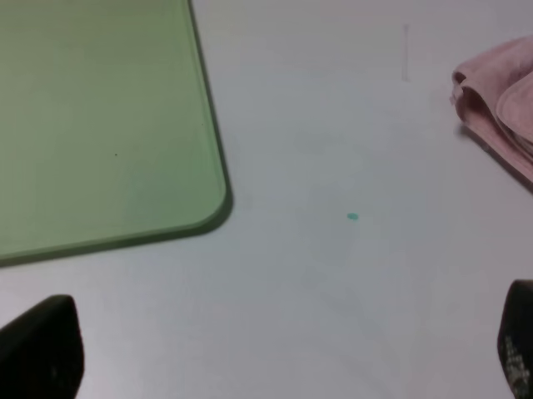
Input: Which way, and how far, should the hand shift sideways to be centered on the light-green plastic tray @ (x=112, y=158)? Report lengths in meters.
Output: left 0.136 m
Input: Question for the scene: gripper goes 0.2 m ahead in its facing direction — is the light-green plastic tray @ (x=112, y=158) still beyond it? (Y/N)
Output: Y
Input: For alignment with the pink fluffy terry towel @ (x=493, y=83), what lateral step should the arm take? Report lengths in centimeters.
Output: right 18.6 cm
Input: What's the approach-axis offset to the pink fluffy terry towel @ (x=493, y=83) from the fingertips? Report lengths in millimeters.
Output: roughly 332 mm
